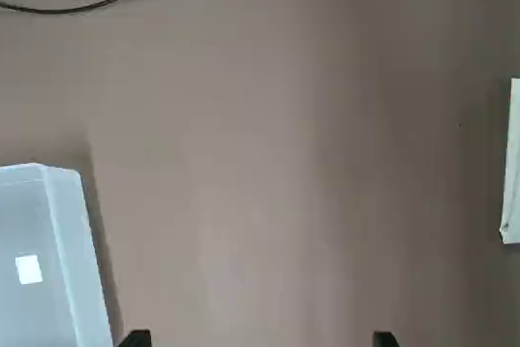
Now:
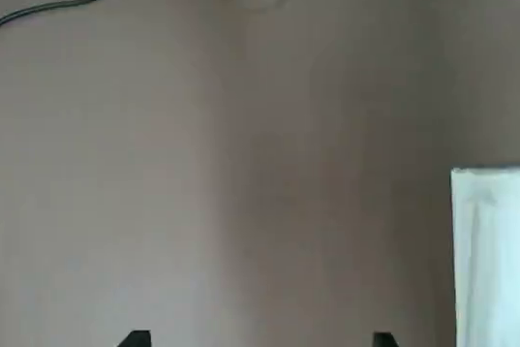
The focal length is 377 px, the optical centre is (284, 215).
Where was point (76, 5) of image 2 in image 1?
out of view
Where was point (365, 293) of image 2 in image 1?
[436, 168]
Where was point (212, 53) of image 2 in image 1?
out of view
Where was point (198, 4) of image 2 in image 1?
out of view
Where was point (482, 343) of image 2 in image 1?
out of view
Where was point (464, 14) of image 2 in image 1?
out of view
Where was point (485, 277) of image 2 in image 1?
out of view
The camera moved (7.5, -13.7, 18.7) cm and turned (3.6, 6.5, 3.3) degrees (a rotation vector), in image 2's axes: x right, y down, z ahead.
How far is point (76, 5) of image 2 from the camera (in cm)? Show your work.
Same point in image 1: out of view, so can't triangulate
Depth: about 38.7 cm
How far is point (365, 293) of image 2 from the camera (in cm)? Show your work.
Same point in image 1: (436, 168)
Lens distortion: small
Corrected for the turn = (436, 168) rotated by (-3.6, -6.5, -3.3) degrees = (385, 186)
Disparity in y = 186 - 293 = -107 px
Pixels from centre = 186 - 215 = -29 px
Depth = (focal length * move down - pixels from centre * move ahead) / disparity = (377 * (-13.7) - (-29) * 18.7) / (-107) = (-5164.9 - (-542.3)) / (-107) = -4622.6 / (-107) = 43.2 cm
